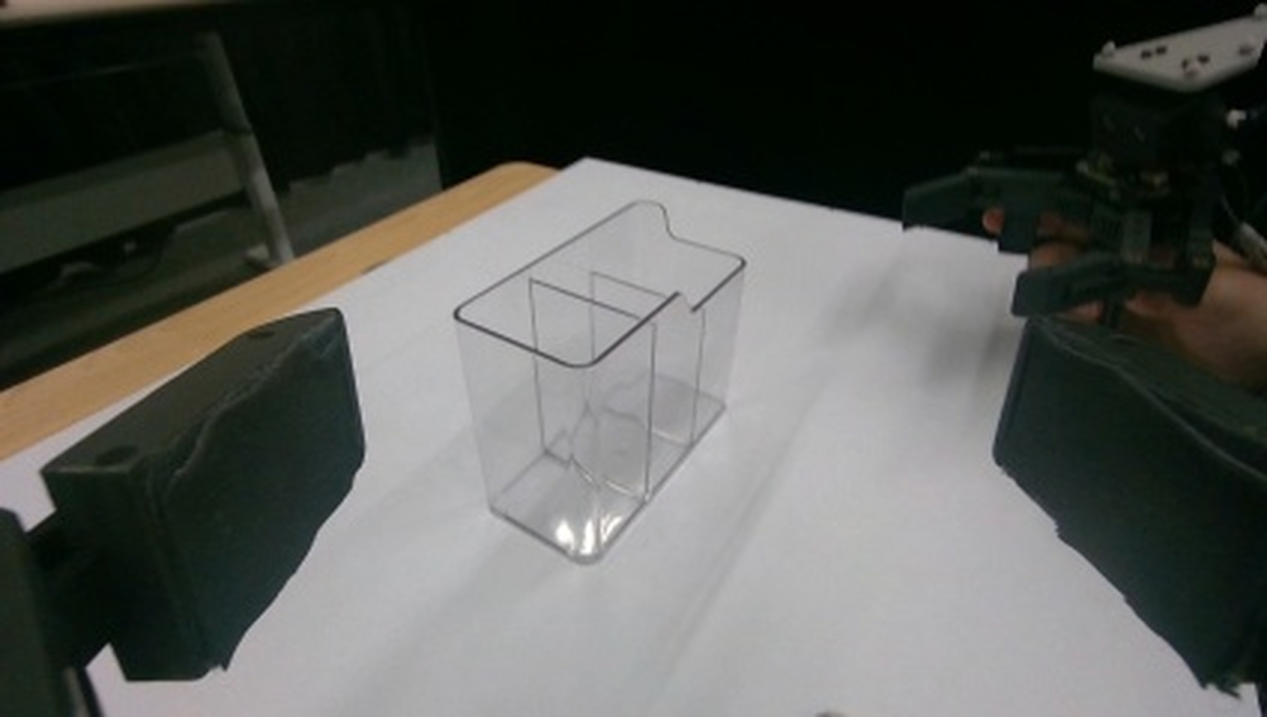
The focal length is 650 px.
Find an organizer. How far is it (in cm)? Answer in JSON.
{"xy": [605, 422], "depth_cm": 22.6}
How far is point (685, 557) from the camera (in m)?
0.267
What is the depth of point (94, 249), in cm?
166.0
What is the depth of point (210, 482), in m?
0.061
